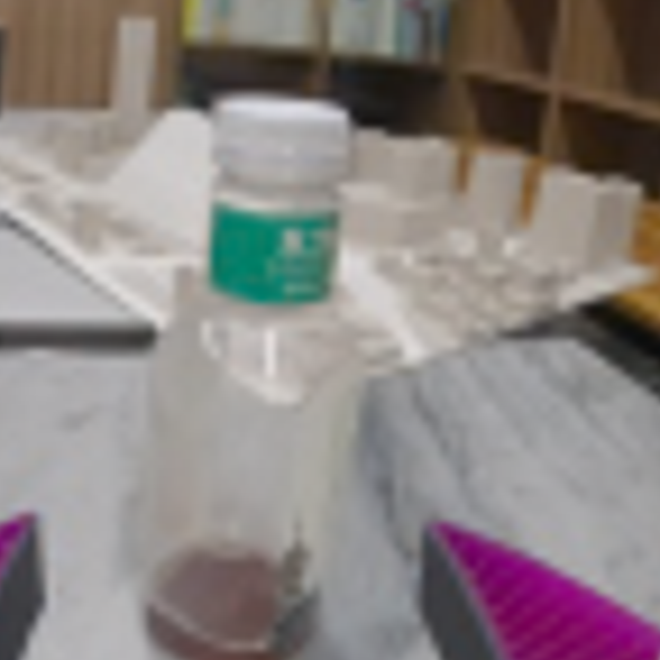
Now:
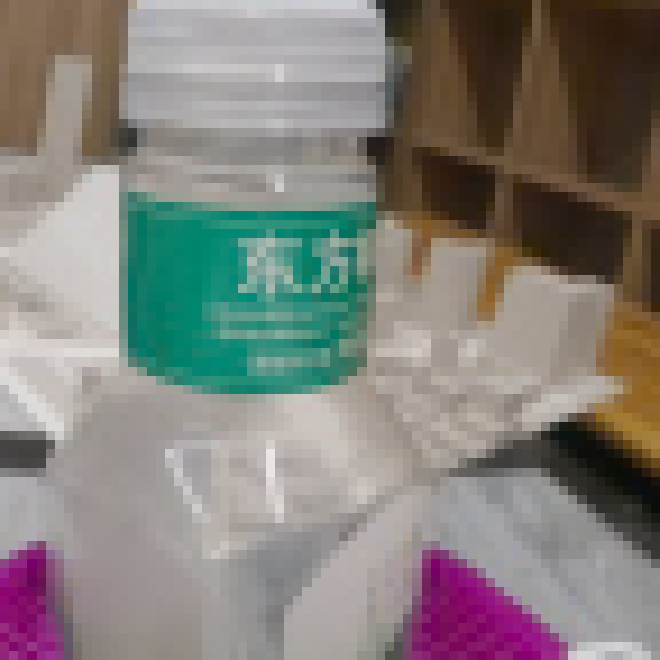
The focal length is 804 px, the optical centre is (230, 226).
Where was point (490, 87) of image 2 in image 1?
[532, 12]
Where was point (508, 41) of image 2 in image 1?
out of view
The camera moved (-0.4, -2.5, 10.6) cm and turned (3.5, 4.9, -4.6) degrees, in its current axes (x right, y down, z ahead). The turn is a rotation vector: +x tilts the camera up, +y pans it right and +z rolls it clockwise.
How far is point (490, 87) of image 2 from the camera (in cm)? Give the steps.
Same point in image 1: (532, 12)
Lens distortion: too large to triangulate
Estimated depth ≈ 265.0 cm
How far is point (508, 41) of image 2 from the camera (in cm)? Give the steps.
Same point in image 1: out of view, so can't triangulate
Estimated depth ≈ 261.8 cm
